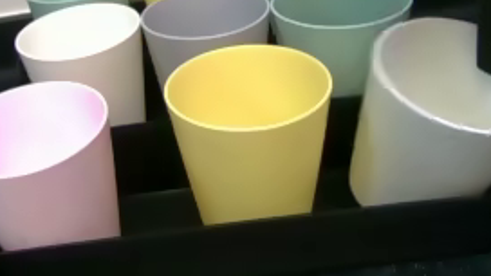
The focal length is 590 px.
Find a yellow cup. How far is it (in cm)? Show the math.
Location: (248, 134)
Edge pixels: (177, 140), (325, 123)
Size in pixels = sqrt((325 - 177)^2 + (140 - 123)^2) = 149 px
Real size ≈ 7.0 cm
Distance from the camera = focal length * real size / size in pixels = 590 * 7.0 / 149 = 27.7 cm
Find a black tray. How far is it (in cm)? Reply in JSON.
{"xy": [246, 258], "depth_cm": 28.8}
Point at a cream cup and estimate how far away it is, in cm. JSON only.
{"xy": [443, 134], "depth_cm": 25.1}
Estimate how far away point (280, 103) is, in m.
0.315
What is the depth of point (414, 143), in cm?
26.3
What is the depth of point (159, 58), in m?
0.357
